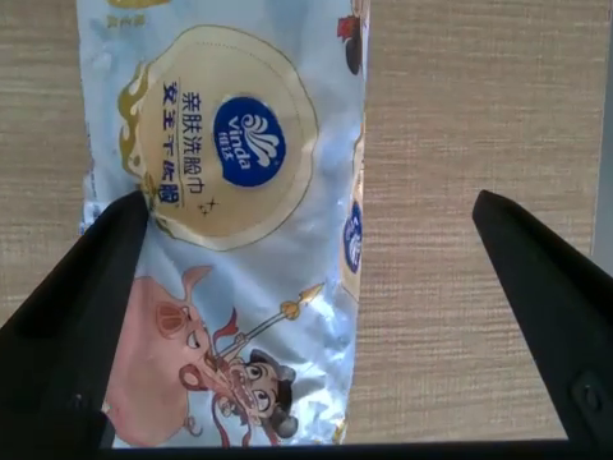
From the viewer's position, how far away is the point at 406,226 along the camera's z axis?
8.67 inches

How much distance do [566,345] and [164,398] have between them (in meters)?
0.097

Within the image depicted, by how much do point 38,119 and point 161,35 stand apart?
13.0 centimetres

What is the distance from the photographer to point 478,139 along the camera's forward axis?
0.713 feet

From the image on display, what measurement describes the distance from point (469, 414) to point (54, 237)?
241 mm

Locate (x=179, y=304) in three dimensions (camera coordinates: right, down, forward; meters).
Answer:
(-0.033, 0.020, 0.108)

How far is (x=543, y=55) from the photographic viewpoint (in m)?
0.214

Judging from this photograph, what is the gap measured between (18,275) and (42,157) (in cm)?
6.0

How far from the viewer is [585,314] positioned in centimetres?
8.4

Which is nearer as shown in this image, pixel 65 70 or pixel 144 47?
pixel 144 47

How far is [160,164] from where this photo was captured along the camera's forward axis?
10.1cm

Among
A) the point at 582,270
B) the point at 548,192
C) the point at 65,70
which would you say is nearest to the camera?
the point at 582,270

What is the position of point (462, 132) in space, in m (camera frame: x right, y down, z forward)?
(0.079, -0.050, 0.216)

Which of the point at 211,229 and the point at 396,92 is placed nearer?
the point at 211,229

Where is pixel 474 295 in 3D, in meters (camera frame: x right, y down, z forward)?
(0.090, 0.035, 0.230)

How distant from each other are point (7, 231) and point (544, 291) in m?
0.222

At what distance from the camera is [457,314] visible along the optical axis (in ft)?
0.756

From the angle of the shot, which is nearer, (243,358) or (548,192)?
(243,358)

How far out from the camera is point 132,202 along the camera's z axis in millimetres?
102

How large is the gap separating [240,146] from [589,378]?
86 millimetres

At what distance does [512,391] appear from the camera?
0.786 feet

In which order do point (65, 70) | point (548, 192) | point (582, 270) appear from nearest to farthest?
point (582, 270), point (65, 70), point (548, 192)

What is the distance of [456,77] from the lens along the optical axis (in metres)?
0.212
